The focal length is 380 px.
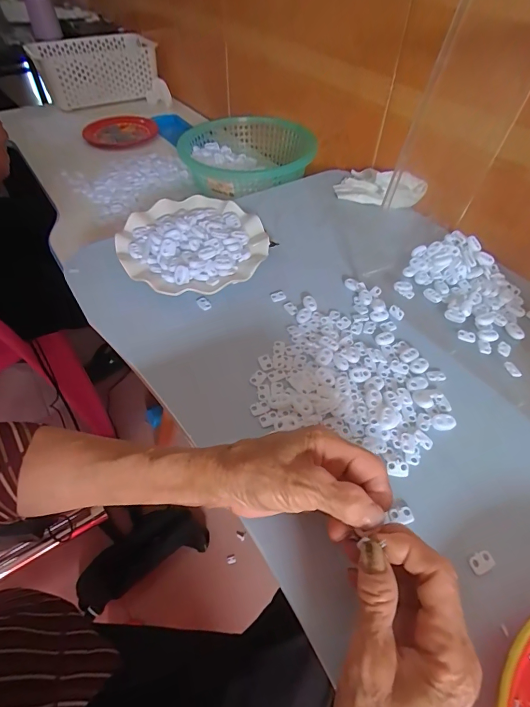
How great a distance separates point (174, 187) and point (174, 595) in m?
0.894

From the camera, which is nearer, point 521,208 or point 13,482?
point 13,482

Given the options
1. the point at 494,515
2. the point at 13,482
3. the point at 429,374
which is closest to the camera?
the point at 13,482

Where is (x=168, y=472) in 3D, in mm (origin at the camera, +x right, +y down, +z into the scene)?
(-65, 80, 258)

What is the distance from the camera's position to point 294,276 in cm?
47.6

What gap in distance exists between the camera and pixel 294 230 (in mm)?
543

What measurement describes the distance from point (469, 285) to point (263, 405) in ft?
0.984

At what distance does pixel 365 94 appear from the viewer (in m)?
0.603

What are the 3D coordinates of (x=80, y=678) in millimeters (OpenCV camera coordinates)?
(-162, 285, 334)

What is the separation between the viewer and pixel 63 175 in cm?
78.7

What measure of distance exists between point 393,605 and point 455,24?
0.420m

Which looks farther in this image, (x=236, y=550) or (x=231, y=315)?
(x=236, y=550)

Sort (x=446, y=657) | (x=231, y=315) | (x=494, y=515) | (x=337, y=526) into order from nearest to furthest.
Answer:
(x=446, y=657) → (x=337, y=526) → (x=494, y=515) → (x=231, y=315)

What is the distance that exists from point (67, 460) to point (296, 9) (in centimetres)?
115.6

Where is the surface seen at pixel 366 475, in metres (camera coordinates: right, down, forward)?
(0.068, 0.082, 0.256)

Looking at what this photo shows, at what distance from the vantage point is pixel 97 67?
1.211m

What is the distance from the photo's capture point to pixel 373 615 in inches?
7.99

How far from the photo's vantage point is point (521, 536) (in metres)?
0.297

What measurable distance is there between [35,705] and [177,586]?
64.6 cm

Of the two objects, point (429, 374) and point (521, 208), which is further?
point (521, 208)

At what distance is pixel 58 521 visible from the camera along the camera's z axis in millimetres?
750

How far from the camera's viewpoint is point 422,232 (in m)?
0.507

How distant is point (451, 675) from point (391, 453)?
0.163 metres
